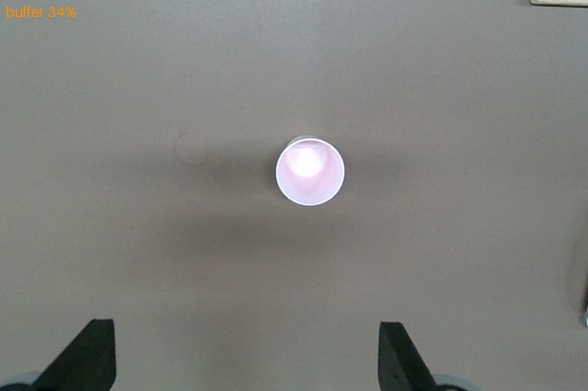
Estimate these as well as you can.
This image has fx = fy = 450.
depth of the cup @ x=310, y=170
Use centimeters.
55.9 cm

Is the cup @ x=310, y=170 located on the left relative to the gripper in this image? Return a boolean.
False

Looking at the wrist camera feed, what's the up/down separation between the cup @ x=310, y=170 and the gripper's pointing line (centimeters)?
Up by 1.9 cm

